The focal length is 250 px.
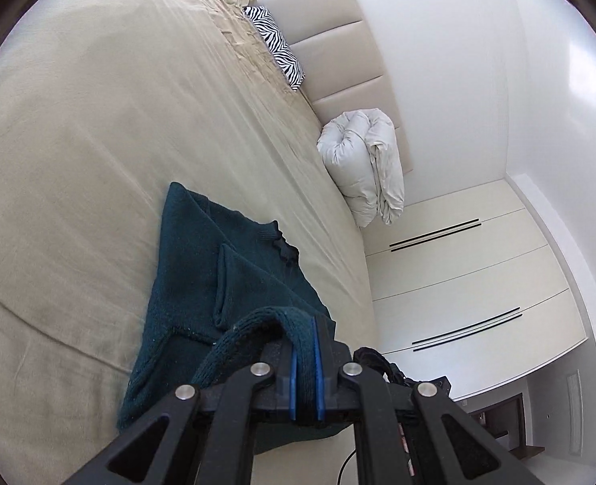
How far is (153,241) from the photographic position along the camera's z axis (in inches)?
7.52

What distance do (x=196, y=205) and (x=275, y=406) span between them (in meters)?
0.231

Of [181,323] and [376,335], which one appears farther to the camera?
[376,335]

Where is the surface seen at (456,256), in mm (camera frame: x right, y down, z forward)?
(1408, 105, 1859)

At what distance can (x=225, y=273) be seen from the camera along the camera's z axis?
0.259 meters

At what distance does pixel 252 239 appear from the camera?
0.351 meters

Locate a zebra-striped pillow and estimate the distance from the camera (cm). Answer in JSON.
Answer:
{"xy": [275, 45], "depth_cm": 96.8}

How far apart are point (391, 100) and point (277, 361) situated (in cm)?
184.3

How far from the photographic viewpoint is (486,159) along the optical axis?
1.832 meters

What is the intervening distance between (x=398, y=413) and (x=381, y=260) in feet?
7.460

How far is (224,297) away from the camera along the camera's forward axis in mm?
245

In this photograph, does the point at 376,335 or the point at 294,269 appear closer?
the point at 294,269

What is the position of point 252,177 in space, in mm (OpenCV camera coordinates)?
(-80, -115, 420)

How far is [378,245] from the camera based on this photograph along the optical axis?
90.63 inches

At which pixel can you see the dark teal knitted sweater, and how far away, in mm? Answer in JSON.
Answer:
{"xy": [205, 268], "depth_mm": 238}

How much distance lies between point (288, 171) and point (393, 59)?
1480 millimetres

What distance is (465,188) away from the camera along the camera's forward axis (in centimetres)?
216.0

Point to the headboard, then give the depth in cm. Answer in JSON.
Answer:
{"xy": [342, 67], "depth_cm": 127.0}

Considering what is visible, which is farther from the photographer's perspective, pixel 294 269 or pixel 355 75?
pixel 355 75

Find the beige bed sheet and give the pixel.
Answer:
(81, 140)

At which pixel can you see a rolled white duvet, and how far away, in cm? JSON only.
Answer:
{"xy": [362, 164], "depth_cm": 120.1}

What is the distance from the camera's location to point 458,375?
1315 mm
